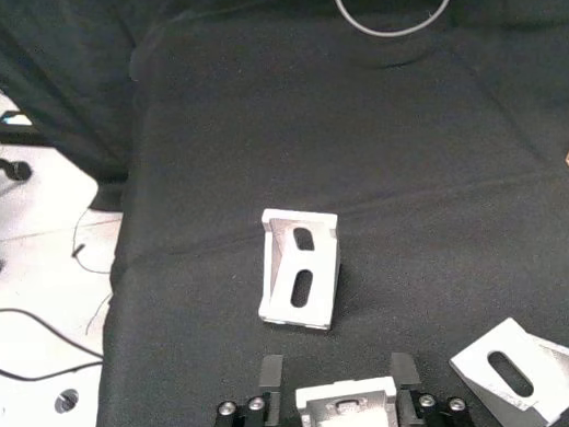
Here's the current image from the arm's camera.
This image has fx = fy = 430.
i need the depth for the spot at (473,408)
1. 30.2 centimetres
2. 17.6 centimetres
2
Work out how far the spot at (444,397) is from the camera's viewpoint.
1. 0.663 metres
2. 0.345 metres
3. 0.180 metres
3
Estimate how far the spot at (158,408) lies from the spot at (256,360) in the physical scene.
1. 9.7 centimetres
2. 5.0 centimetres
2
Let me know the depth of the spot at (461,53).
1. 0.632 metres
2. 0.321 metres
2
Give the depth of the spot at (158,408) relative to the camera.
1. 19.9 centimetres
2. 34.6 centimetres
1
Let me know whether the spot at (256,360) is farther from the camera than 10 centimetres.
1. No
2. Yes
2
